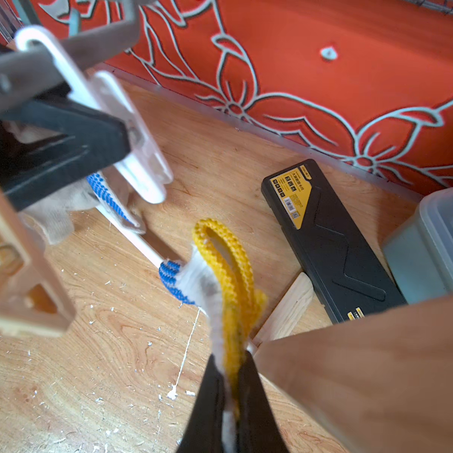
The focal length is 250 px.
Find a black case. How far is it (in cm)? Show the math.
Position in the image: (331, 242)
Opposite edges: (298, 261), (358, 228)
Span in pixels = √((358 − 298)² + (261 − 228)²) = 68 px
Actual span ≈ 9.4 cm
Depth = focal length × actual span / span in pixels = 250 × 9.4 / 68 = 34.6 cm
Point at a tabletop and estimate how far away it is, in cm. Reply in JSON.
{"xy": [73, 372], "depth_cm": 29.9}
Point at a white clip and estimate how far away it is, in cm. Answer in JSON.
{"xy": [131, 129], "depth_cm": 10.9}
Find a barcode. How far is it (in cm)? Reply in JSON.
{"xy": [288, 202], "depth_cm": 35.4}
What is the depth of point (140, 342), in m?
0.31
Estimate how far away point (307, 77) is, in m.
0.35
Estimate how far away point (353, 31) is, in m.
0.28
